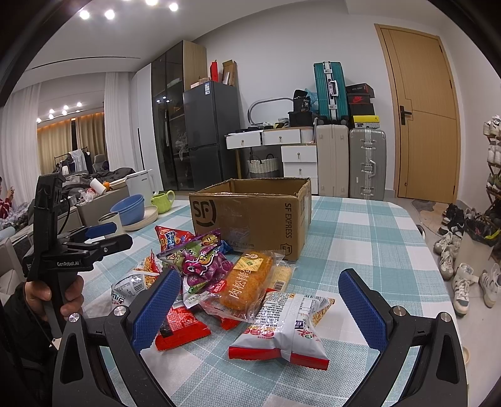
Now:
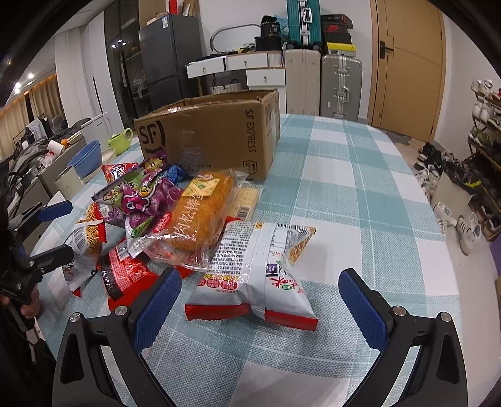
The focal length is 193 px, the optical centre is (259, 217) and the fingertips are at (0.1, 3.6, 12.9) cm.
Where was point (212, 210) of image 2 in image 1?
[257, 282]
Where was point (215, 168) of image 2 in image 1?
[258, 249]
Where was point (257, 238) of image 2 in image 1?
[290, 304]
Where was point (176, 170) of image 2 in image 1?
[223, 244]
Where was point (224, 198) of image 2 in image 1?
[266, 274]
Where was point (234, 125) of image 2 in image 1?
[275, 214]
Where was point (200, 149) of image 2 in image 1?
[245, 230]
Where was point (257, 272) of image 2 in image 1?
[289, 325]
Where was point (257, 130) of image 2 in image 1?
[294, 220]
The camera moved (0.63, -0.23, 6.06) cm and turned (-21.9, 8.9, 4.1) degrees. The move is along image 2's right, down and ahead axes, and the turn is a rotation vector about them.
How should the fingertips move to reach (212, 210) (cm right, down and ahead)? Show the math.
Match in image 1: (257, 282)
Lens distortion: too large to triangulate
Estimated depth ≈ 16.4 cm
Right of the camera = (x − centre x) × depth / focal length = (212 − 259) × 16.4 / 193 = -4.0 cm
Down from the camera = (y − centre y) × depth / focal length = (210 − 217) × 16.4 / 193 = -0.6 cm
Offset = (right, down, depth) − fingertips = (-4.0, -0.6, 16.4) − (0.1, 3.6, 12.9) = (-4.1, -4.2, 3.5) cm
Would closing now pinch that exact spot? no
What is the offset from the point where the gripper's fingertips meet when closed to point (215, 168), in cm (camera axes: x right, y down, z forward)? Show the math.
Match in image 1: (258, 249)
Lens distortion: too large to triangulate
Estimated depth ≈ 27.0 cm
Right of the camera ≈ -6.5 cm
Down from the camera ≈ -7.0 cm
Offset = (right, down, depth) − fingertips = (-6.5, -7.0, 27.0) − (0.1, 3.6, 12.9) = (-6.6, -10.6, 14.1) cm
Would closing now pinch that exact spot? no
